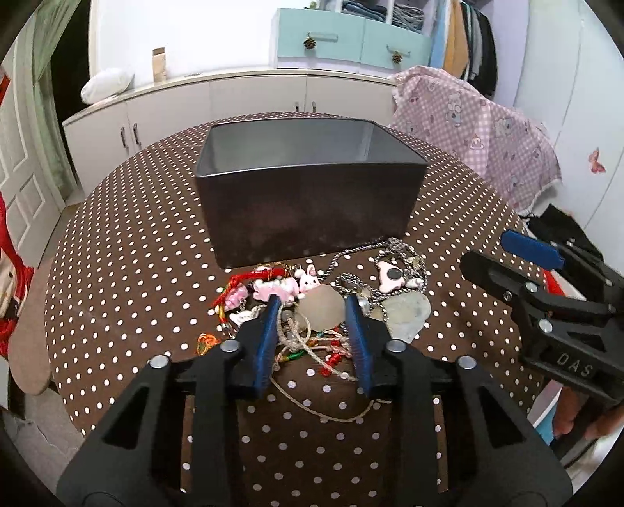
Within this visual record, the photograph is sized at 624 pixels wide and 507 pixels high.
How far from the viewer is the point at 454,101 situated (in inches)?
26.03

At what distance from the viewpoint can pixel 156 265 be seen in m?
0.144

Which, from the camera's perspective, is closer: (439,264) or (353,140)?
(439,264)

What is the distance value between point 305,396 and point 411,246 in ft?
0.439

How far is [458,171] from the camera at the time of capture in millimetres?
300

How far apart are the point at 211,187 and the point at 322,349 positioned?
0.325ft

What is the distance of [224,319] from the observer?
0.397ft

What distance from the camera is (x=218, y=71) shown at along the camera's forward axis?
2.770 feet

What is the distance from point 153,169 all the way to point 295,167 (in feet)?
0.787

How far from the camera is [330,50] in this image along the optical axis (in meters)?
0.786

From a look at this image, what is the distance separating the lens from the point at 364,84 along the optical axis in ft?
2.759

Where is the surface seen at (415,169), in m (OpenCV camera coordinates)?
(0.064, -0.045, 0.137)

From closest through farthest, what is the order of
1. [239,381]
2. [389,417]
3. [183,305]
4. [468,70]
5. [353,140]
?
[239,381] → [389,417] → [183,305] → [353,140] → [468,70]

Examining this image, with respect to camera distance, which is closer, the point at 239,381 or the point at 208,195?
the point at 239,381

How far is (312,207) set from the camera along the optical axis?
136mm

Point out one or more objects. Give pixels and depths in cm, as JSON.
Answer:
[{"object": "polka-dot table", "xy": [128, 265], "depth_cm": 14.0}, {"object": "pale round stone pendant", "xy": [321, 306], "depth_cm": 12.6}, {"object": "dark rectangular box", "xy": [308, 202], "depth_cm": 13.3}]

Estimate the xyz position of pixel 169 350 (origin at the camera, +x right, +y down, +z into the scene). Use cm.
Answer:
(-7.8, 5.9, 10.4)

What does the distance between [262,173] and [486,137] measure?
0.805 m
